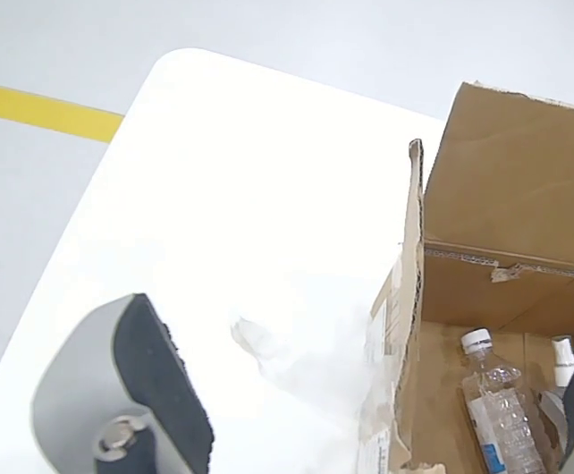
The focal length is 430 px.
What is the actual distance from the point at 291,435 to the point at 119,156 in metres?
0.364

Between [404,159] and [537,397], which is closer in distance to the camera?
[537,397]

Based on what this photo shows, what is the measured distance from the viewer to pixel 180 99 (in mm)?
584

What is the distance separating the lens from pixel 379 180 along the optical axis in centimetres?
53.9

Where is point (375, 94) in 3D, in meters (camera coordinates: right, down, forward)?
(0.289, -0.467, 1.456)

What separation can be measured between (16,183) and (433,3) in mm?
1532

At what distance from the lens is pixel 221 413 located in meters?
0.405

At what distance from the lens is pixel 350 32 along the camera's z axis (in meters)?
1.579

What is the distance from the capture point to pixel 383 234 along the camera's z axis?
1.650 feet

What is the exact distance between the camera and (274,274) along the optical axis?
1.559 ft

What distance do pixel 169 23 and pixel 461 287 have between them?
4.797 ft

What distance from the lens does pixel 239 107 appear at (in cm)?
58.1

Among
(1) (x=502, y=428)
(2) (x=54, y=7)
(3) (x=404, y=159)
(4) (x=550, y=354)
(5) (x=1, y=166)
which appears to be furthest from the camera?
(2) (x=54, y=7)

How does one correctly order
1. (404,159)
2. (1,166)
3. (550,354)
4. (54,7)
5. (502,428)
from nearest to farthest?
(502,428)
(550,354)
(404,159)
(1,166)
(54,7)

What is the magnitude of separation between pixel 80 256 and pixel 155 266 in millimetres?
74

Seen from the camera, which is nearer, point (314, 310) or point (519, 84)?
point (314, 310)

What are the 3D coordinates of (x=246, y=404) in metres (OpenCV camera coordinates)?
(-0.041, 0.161, 0.410)

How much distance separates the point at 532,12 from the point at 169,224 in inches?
75.79

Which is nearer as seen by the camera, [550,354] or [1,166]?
[550,354]

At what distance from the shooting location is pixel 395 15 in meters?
1.642

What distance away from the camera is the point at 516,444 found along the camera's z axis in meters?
0.348

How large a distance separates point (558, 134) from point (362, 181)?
0.291 m

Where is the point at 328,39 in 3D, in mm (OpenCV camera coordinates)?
(145, -665, 1555)
